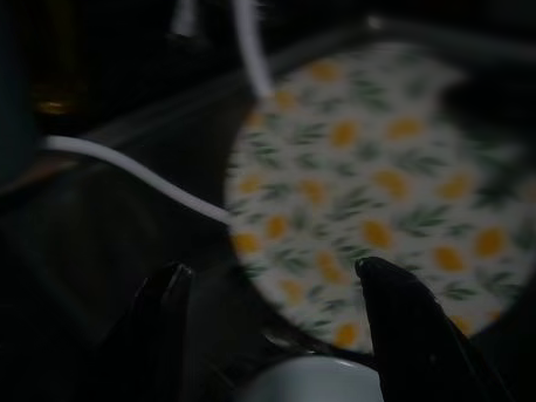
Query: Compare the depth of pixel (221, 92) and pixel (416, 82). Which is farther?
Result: pixel (221, 92)
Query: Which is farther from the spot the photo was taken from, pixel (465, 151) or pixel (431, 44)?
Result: pixel (431, 44)
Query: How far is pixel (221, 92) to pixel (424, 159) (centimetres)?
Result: 24.1
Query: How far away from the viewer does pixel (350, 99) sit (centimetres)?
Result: 29.1
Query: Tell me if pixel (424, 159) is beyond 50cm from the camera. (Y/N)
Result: N
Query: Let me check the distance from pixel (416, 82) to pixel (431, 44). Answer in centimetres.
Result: 34.5
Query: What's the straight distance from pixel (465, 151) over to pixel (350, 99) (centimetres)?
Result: 7.3
